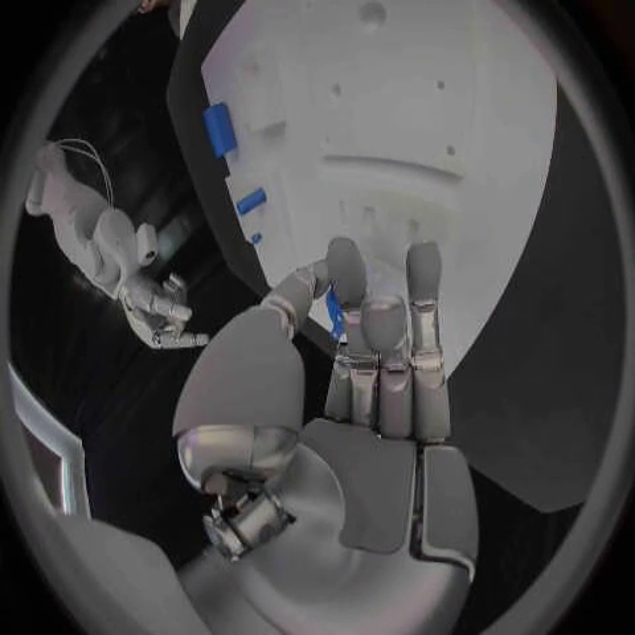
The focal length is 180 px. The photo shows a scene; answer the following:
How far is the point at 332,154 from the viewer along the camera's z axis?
11.8cm

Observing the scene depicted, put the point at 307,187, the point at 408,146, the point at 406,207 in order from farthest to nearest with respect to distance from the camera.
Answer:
the point at 307,187
the point at 406,207
the point at 408,146

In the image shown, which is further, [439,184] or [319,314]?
[319,314]

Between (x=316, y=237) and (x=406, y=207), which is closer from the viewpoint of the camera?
(x=406, y=207)

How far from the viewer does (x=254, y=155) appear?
0.18 metres

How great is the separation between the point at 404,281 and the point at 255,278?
0.40 metres

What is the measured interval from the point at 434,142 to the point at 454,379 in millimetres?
189

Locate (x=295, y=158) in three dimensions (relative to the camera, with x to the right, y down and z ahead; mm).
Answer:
(-24, -126, 150)

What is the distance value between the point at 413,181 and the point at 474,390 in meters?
0.18

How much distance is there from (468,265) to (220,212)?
50.1 centimetres

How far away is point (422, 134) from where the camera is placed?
0.238 feet

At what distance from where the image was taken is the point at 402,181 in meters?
0.10

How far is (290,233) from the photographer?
222 millimetres

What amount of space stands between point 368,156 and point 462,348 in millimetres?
154

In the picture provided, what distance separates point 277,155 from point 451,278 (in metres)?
0.19

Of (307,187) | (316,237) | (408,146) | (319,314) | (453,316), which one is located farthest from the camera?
(319,314)

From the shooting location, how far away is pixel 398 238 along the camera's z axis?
123 millimetres

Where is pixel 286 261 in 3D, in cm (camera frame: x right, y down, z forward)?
(-5.3, -7.0, 27.3)

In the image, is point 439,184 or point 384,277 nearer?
point 439,184

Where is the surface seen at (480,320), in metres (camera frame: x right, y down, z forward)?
(0.129, 0.002, 0.110)

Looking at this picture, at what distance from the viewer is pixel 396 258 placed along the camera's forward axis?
0.445ft

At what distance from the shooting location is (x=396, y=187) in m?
0.11

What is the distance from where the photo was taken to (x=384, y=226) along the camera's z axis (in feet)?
0.42
